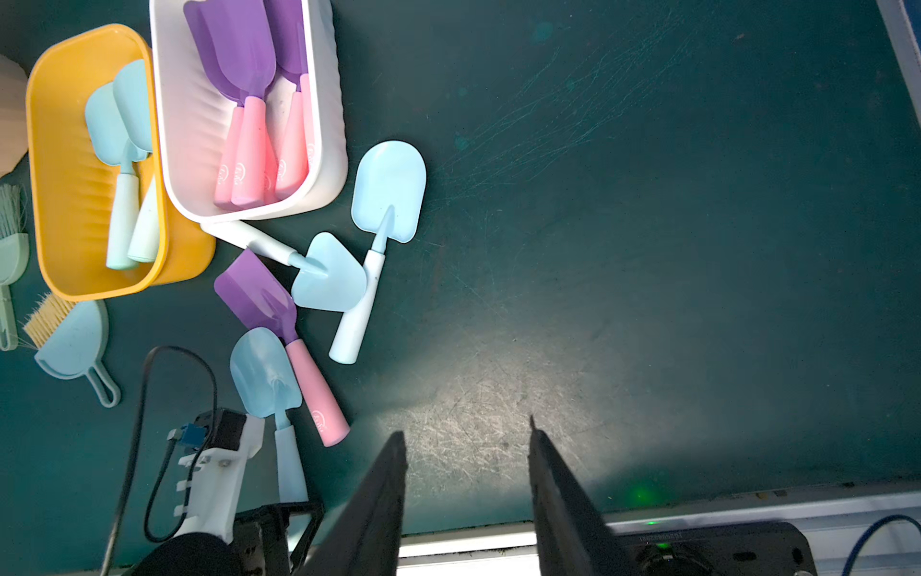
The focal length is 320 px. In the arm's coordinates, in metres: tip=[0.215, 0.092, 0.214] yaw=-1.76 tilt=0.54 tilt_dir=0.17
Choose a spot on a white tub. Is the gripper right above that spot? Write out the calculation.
White tub: pixel (190, 149)
Spot straight below the gripper: (507, 342)
Gap right in the picture ≈ -0.309 m
Gap up in the picture ≈ 0.171 m
Picture right, in the arm's axes = (cos(yaw), sin(yaw)) = (cos(-1.76), sin(-1.76)) = (-0.188, -0.982)
Picture up, in the arm's axes = (-sin(yaw), cos(yaw)) = (0.982, -0.188)
Move = gap right × picture right + gap up × picture up = -0.309 × (-0.188, -0.982) + 0.171 × (0.982, -0.188) = (0.226, 0.271) m
Goal = tip + move = (0.215, 0.092) + (0.226, 0.271) = (0.441, 0.363) m
Length of the move = √(0.226² + 0.271²) = 0.353 m
Lined up (within 0.02 m)? 0.353 ≥ 0.02, so no
